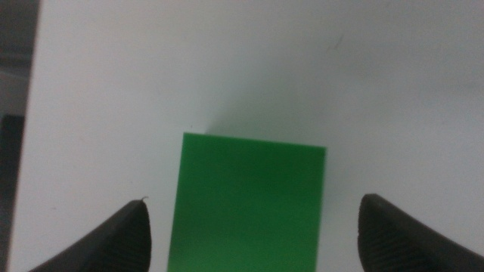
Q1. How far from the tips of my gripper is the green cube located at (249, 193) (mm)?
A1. about 18 mm

